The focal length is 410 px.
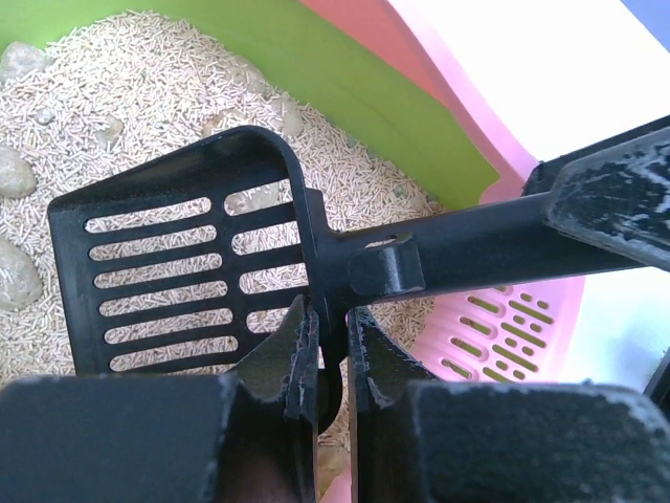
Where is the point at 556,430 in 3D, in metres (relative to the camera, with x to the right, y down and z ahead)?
(0.017, 0.013, 0.031)

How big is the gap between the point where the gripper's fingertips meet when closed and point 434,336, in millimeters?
85

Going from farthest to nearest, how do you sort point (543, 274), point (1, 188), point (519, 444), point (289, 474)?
point (1, 188), point (543, 274), point (289, 474), point (519, 444)

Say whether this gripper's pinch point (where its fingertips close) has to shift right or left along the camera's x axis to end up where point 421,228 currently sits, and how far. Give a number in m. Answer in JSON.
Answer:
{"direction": "right", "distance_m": 0.023}

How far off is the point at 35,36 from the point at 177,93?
0.259 feet

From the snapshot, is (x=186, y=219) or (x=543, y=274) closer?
(x=543, y=274)

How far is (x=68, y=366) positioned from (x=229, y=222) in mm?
129

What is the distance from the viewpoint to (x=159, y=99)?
9.56 inches

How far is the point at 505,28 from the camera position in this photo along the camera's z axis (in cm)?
35.9

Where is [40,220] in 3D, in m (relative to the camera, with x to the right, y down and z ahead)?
(-0.156, -0.019, 0.214)

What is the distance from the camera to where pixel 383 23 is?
0.603 ft

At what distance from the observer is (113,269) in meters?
0.171

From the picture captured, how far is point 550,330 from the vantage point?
21.2 cm

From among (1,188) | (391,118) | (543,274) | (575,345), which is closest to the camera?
(543,274)

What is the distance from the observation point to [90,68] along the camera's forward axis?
23.6 cm

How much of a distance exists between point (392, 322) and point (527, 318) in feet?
0.273

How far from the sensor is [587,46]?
0.379 meters

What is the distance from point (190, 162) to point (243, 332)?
0.067 m

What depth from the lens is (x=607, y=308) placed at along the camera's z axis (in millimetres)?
331

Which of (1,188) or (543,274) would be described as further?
(1,188)

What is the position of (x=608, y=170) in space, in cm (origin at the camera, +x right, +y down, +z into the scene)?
(5.3, -1.6, 7.8)

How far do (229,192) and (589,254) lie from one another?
0.396 feet

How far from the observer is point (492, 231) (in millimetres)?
103

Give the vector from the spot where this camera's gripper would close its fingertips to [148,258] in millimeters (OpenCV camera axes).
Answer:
(-78, -17, 21)

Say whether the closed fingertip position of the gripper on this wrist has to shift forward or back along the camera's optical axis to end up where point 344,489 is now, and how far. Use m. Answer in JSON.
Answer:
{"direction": "forward", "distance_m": 0.040}

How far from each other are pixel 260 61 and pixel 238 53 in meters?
0.016

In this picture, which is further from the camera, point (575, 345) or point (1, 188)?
point (575, 345)
